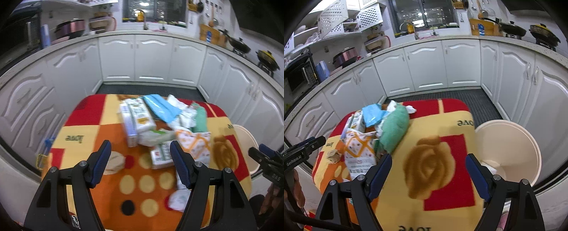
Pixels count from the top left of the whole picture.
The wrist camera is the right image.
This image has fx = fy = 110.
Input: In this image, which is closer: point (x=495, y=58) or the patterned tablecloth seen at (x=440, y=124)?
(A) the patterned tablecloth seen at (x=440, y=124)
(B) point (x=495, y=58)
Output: A
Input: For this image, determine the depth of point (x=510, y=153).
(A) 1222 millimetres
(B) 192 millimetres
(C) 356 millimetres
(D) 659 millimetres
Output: C
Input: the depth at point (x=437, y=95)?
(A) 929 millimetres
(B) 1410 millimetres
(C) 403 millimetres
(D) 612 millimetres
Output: B
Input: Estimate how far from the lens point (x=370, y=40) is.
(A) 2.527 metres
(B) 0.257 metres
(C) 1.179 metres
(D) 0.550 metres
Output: C
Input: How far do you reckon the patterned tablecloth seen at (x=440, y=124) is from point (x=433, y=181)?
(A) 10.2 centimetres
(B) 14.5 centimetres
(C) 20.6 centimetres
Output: B
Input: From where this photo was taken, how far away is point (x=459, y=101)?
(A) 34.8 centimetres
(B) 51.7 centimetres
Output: A
